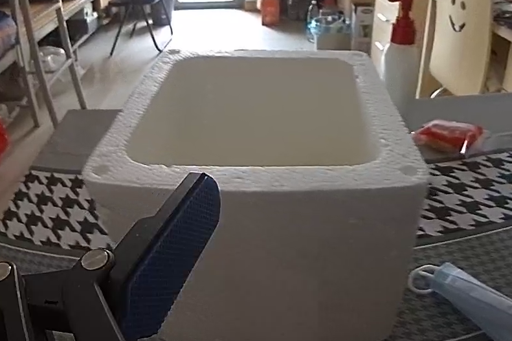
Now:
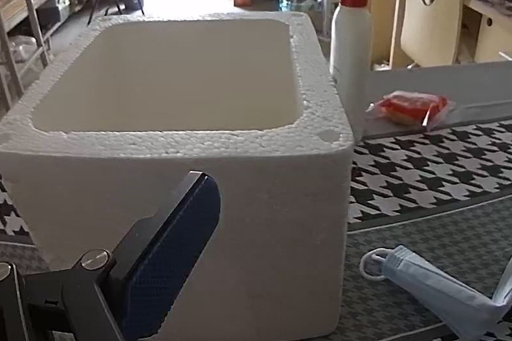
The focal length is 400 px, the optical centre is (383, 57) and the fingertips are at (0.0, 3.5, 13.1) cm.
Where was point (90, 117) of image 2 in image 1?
[182, 151]
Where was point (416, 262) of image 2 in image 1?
[462, 277]
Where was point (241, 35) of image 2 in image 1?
[311, 71]
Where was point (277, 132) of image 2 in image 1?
[365, 167]
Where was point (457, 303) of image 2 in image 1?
[497, 312]
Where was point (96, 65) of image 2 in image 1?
[175, 100]
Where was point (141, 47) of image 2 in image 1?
[214, 84]
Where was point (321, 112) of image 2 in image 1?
[398, 150]
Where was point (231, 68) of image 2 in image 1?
[299, 102]
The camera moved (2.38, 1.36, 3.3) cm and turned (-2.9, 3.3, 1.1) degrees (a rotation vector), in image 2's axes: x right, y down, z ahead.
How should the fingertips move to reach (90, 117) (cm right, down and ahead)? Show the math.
Same point in image 1: (182, 151)
Lens distortion: too large to triangulate
Depth ~ 19.7 cm
Right of the camera ~ -18.1 cm
Down from the camera ~ 3.7 cm
Offset = (right, down, depth) - fingertips = (-18.1, 3.7, 19.7) - (0.0, 3.5, 13.1) = (-18.1, 0.2, 6.6) cm
Between the fingers? no
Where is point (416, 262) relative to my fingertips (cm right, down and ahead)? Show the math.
Same point in image 1: (462, 277)
Lens distortion: too large to triangulate
Depth ~ 23.6 cm
Right of the camera ~ 2.2 cm
Down from the camera ~ 13.4 cm
Offset = (right, down, depth) - fingertips = (2.2, 13.4, 23.6) - (0.0, 3.5, 13.1) = (2.2, 9.9, 10.5) cm
Between the fingers? no
